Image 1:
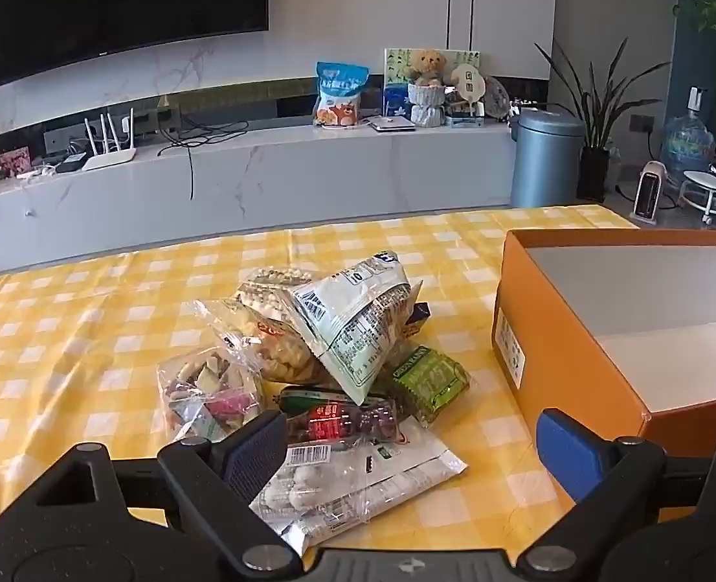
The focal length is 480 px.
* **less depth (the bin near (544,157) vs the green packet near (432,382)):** The green packet.
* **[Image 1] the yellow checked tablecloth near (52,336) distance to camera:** 1.5 ft.
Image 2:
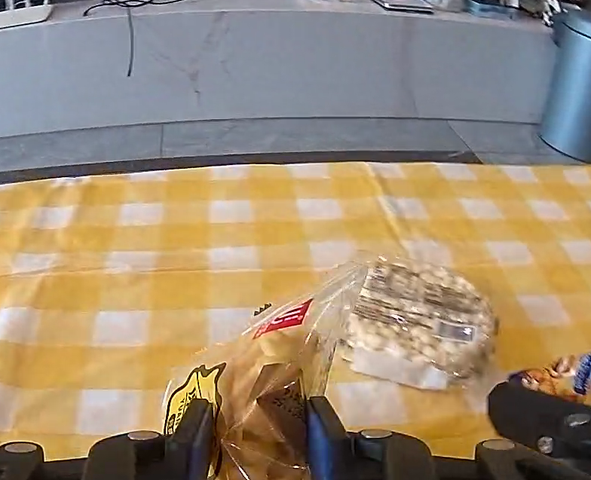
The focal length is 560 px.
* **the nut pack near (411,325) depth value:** 0.9 ft.
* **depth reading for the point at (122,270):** 1.1 ft.
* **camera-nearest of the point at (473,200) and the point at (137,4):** The point at (473,200).
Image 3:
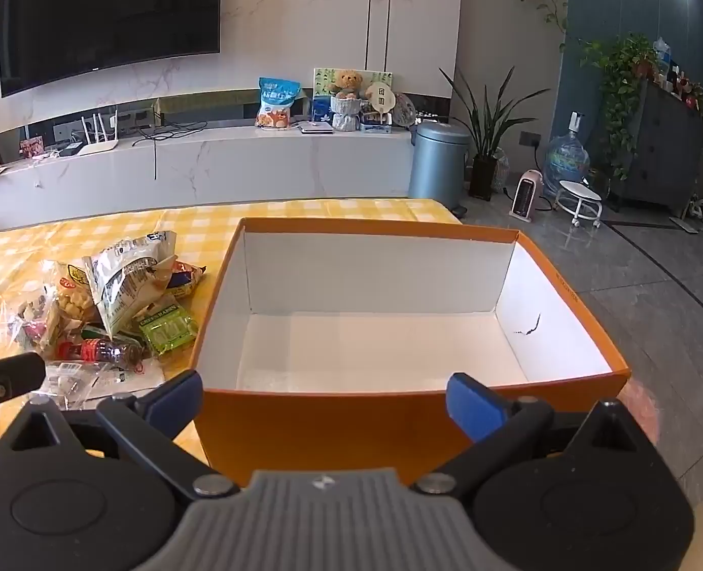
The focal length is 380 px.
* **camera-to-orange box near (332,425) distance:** 0.7 ft.
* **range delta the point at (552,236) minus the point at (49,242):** 3.8 ft.
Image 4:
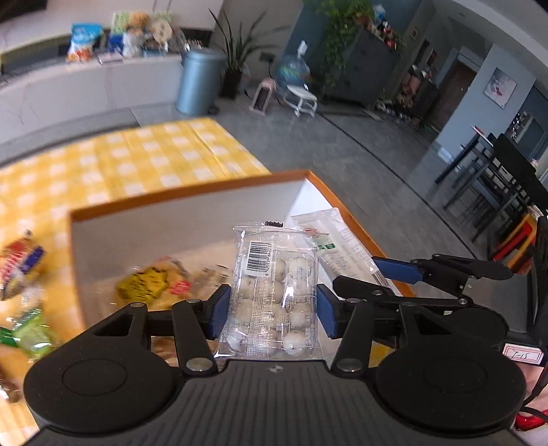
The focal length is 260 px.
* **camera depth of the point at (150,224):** 0.7 ft.
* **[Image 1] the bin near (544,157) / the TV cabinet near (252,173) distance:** 3.4 ft.
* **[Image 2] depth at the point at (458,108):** 5.2 ft.
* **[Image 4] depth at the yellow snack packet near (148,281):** 0.7 ft.
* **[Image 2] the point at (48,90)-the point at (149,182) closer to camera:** The point at (149,182).
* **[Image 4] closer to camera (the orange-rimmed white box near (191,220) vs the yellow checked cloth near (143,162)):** The orange-rimmed white box.
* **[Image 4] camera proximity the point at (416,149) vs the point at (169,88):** The point at (169,88).
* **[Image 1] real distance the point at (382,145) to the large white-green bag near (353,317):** 4.7 ft.
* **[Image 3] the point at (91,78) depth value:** 4.4 ft.
